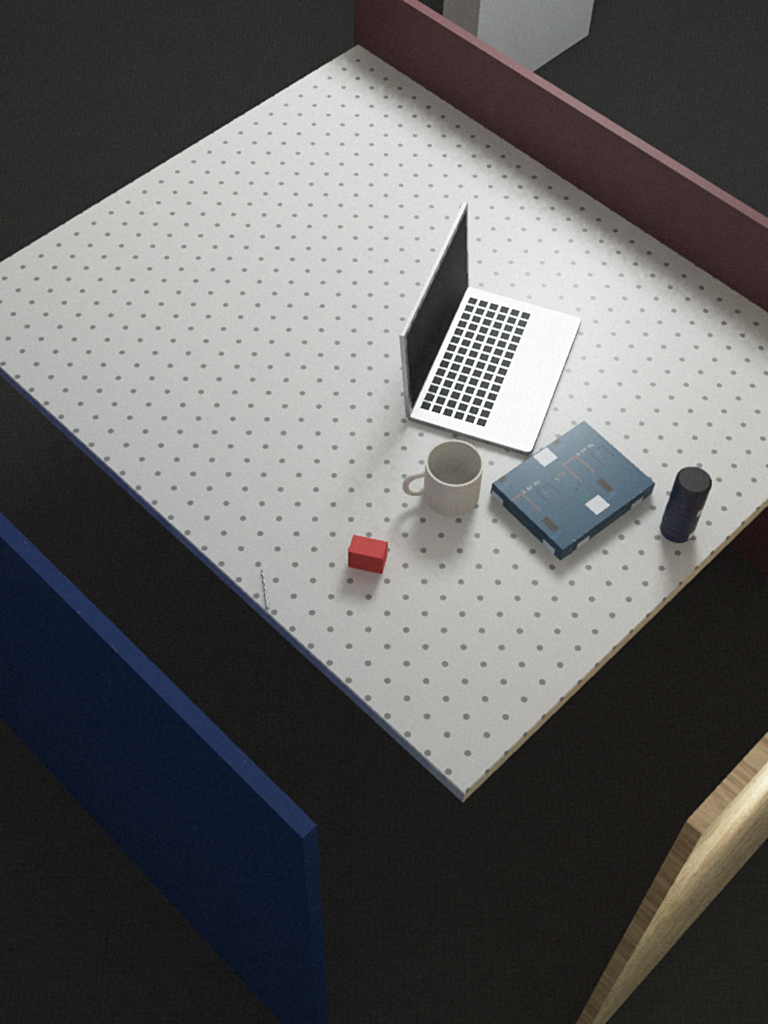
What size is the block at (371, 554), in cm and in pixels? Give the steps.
Actual size ≈ 5.8 cm
Endpoints: (348, 550), (386, 558)
Apparent size = √((386 - 348)² + (558 - 550)²) = 39 px
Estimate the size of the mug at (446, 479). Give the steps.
Actual size ≈ 11.4 cm
Endpoints: (430, 507), (469, 444)
Apparent size = √((469 - 430)² + (507 - 444)²) = 74 px
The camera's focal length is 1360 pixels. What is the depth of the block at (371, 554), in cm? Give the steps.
Distance from the camera = focal length · actual size / apparent size = 1360 · 5.8 / 39 = 202.3 cm
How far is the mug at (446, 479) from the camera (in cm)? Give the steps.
Distance from the camera = focal length · actual size / apparent size = 1360 · 11.4 / 74 = 209.5 cm
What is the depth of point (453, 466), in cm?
212.8
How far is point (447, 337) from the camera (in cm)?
228.4
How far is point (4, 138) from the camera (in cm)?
349.8
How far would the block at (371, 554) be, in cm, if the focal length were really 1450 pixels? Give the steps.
Distance from the camera = focal length · actual size / apparent size = 1450 · 5.8 / 39 = 215.6 cm
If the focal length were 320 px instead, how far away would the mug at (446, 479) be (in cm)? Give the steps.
Distance from the camera = focal length · actual size / apparent size = 320 · 11.4 / 74 = 49.3 cm
